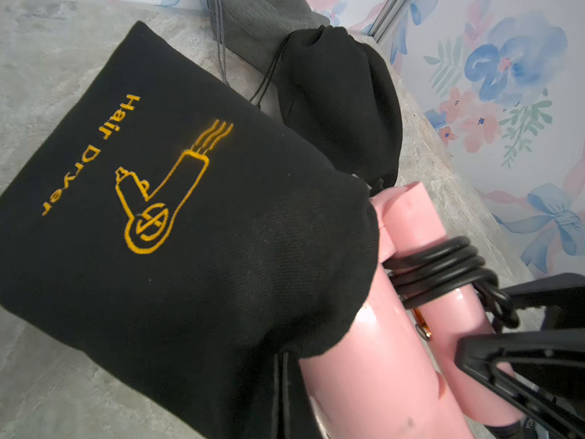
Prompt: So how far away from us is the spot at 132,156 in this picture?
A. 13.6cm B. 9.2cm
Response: A.

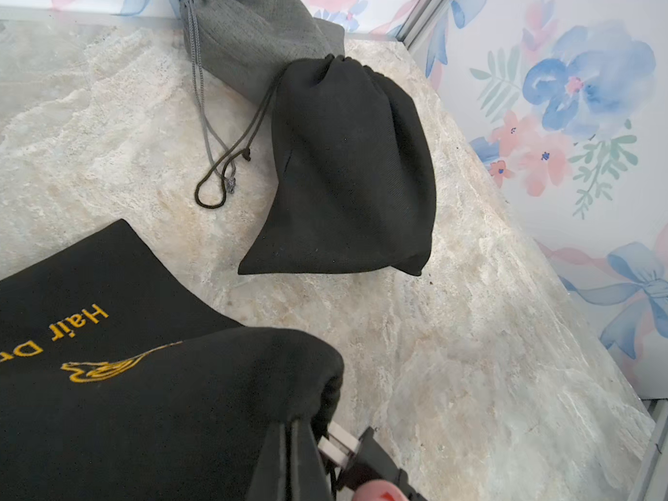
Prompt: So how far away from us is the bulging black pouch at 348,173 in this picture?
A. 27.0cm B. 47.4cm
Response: A.

